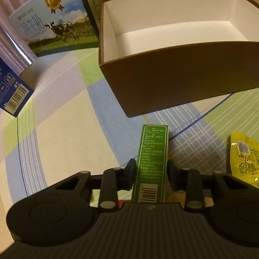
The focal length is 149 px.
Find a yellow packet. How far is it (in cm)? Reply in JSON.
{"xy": [246, 153], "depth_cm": 17.4}
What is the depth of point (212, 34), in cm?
29.5
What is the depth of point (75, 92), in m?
0.267
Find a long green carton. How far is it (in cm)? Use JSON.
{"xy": [152, 159], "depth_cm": 14.2}
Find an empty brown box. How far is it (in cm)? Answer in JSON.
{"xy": [195, 83], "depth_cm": 18.6}
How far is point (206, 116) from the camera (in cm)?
22.4
